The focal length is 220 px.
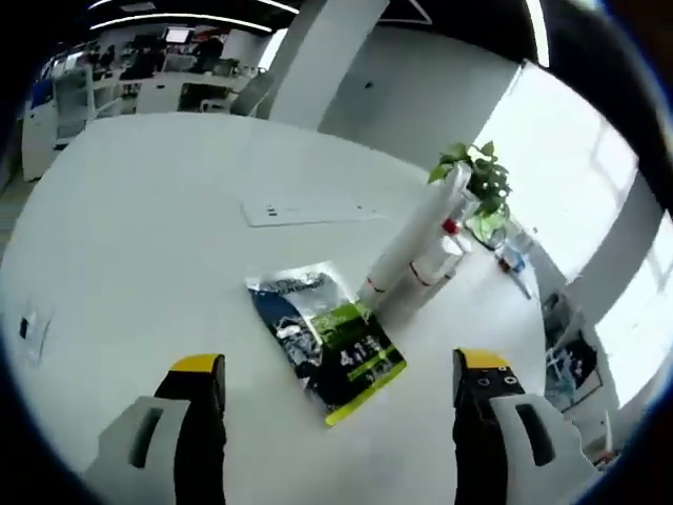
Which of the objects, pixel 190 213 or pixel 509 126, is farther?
pixel 509 126

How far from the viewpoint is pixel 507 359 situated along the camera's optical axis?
0.992 ft

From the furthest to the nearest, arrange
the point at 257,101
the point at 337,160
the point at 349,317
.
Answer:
the point at 257,101 > the point at 337,160 > the point at 349,317

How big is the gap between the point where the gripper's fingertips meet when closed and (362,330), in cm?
10.5

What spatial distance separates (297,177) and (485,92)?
2585 millimetres

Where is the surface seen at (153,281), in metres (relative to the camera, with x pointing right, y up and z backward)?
(-0.176, -0.027, -0.154)

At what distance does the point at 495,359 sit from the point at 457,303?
311 mm

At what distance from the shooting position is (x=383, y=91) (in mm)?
2403

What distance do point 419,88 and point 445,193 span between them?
9.450 ft

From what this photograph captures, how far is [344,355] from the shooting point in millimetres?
193

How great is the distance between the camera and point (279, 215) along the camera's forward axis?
0.312 m

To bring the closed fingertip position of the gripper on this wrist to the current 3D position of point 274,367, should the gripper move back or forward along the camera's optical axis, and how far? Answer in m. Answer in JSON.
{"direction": "forward", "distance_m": 0.037}

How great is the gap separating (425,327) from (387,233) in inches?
7.98

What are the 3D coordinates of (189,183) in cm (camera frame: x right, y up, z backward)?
(-22.9, 10.5, -27.1)

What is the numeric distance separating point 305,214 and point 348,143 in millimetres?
709

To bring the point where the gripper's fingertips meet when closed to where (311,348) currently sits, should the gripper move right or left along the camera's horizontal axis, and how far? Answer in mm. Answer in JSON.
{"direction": "left", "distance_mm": 23}

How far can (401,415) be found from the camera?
16.9 cm

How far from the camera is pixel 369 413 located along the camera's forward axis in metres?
0.161

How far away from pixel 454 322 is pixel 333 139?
82.3cm

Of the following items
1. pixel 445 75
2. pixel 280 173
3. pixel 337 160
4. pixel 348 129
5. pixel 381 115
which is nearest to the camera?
pixel 280 173

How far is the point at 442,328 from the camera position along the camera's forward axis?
29.0 cm

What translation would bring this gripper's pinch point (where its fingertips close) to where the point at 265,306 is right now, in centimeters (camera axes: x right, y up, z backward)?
(-6.7, 0.0, -7.1)

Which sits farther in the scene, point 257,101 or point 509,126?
point 509,126

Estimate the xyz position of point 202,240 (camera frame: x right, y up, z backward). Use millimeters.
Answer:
(-155, 14, -217)

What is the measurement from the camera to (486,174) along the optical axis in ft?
2.414

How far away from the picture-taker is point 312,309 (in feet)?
0.711

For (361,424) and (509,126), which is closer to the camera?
(361,424)
